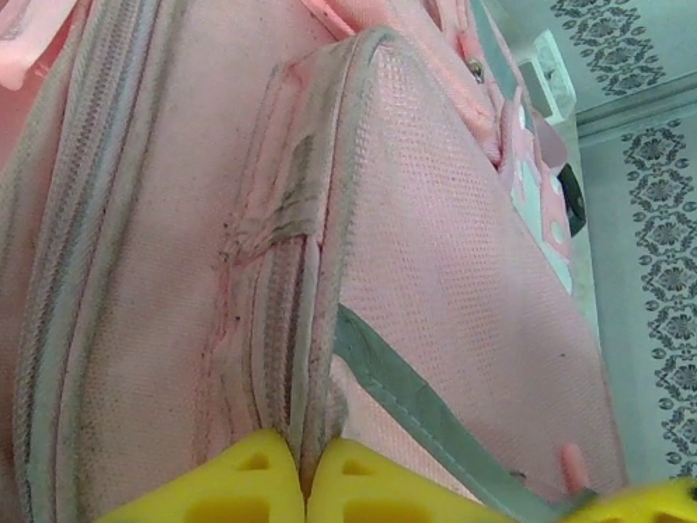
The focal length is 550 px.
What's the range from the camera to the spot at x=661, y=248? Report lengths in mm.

724 millimeters

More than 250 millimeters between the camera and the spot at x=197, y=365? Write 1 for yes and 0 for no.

0

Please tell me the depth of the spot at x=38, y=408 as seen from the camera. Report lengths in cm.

9.8 centimeters

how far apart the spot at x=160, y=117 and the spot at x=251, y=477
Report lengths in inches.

3.4 inches

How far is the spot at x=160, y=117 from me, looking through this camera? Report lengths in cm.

12.6 centimeters

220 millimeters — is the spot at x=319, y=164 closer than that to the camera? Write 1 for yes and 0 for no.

1

